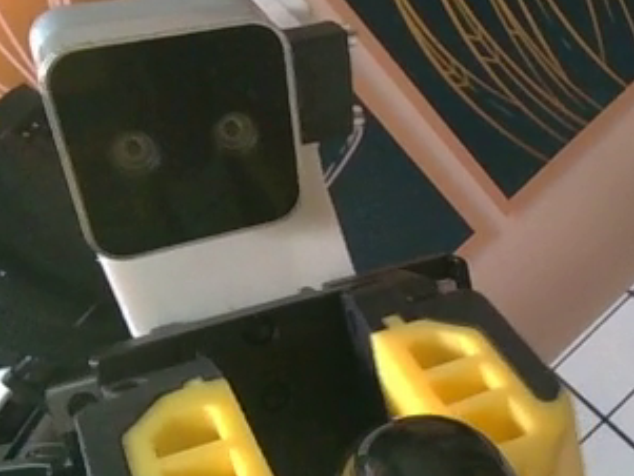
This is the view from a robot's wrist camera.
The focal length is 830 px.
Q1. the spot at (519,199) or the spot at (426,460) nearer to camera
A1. spot at (426,460)

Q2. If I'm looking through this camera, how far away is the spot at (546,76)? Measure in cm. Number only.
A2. 74.1

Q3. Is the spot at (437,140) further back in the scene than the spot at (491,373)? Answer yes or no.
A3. Yes.

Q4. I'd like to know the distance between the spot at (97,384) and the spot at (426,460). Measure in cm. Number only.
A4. 9.8

